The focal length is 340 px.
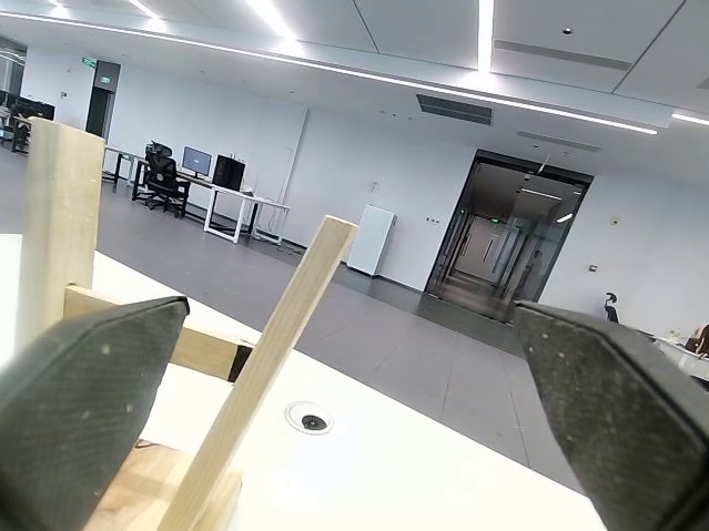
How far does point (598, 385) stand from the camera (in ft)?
0.203

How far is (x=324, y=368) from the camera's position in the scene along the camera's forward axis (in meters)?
0.508

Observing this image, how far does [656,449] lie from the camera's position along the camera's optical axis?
5.1 cm

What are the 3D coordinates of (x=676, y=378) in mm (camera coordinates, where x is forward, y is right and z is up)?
(53, 52, -18)

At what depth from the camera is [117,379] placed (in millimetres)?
63

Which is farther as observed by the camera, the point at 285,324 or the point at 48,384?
the point at 285,324

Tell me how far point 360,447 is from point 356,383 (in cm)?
13.4

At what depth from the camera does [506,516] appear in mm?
327

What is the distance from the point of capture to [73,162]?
0.608 feet

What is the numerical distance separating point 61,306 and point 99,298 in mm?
20

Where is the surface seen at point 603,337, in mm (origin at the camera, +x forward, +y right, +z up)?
(63, 47, -14)

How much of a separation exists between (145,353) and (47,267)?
0.156 meters

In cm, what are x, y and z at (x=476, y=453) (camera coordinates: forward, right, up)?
(41.7, 15.5, -24.0)

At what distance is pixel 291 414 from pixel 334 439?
0.187 ft

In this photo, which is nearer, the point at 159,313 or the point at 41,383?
the point at 41,383

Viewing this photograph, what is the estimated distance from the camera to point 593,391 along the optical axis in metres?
0.063

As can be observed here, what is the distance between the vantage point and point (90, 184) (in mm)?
201

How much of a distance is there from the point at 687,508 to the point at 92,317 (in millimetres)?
100

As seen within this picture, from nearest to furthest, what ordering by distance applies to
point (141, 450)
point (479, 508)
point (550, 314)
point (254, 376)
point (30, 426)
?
point (30, 426) → point (550, 314) → point (254, 376) → point (141, 450) → point (479, 508)

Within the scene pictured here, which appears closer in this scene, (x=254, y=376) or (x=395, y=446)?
(x=254, y=376)

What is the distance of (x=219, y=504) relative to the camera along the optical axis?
0.219 metres

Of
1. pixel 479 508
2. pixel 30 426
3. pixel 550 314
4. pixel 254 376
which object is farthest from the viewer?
pixel 479 508

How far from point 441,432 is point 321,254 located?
1.271 ft
